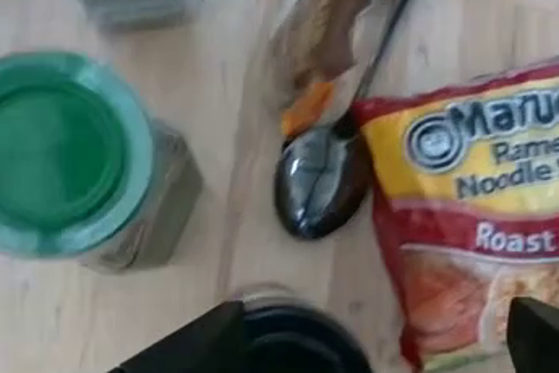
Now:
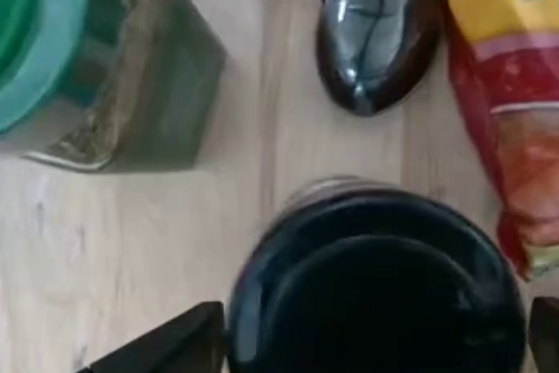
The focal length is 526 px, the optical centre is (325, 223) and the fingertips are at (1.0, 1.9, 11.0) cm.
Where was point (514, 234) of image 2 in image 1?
[412, 342]
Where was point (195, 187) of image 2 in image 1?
[163, 281]
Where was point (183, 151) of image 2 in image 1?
[165, 254]
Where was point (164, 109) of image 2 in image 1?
[163, 228]
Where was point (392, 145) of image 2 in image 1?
[325, 263]
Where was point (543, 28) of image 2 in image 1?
[436, 196]
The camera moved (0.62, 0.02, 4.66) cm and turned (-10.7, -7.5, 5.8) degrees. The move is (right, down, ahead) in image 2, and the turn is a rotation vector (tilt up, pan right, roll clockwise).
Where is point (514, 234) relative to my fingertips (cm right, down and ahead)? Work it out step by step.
Same point in image 1: (412, 342)
Lens distortion: small
Without the rotation = (412, 342) rotated by (10.7, 7.5, -5.8) degrees = (489, 231)
Disparity in x = 489 − 514 = -25 px
Pixels from centre = 489 − 325 = 164 px
Depth = (focal length × move right − pixels from centre × move ahead) ÷ disparity = (526 × 0.62 − 164 × 4.66) ÷ (-25) = (326.12 − 764.24) ÷ (-25) = -438.12 ÷ (-25) = 17.5 cm
Right of the camera = (x − centre x) × depth ÷ focal length = (514 − 325) × 17.5 ÷ 526 = 6.3 cm
Down from the camera = (y − centre y) × depth ÷ focal length = (234 − 223) × 17.5 ÷ 526 = 0.4 cm
Offset = (right, down, depth) − fingertips = (6.3, 0.4, 17.5) − (1.0, 1.9, 11.0) = (5.3, -1.5, 6.5) cm
Between the fingers? no
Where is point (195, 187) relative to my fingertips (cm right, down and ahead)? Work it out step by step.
Same point in image 1: (163, 281)
Lens distortion: small
Without the rotation = (163, 281) rotated by (10.7, 7.5, -5.8) degrees = (238, 194)
Disparity in x = 238 − 195 = 43 px
Pixels from centre = 238 − 325 = -87 px
Depth = (focal length × move right − pixels from centre × move ahead) ÷ disparity = (526 × 0.62 − (-87) × 4.66) ÷ 43 = (326.12 − (-405.42)) ÷ 43 = 731.54 ÷ 43 = 17.0 cm
Right of the camera = (x − centre x) × depth ÷ focal length = (195 − 325) × 17.0 ÷ 526 = -4.2 cm
Down from the camera = (y − centre y) × depth ÷ focal length = (187 − 223) × 17.0 ÷ 526 = -1.2 cm
Offset = (right, down, depth) − fingertips = (-4.2, -1.2, 17.0) − (1.0, 1.9, 11.0) = (-5.2, -3.1, 6.0) cm
Between the fingers? no
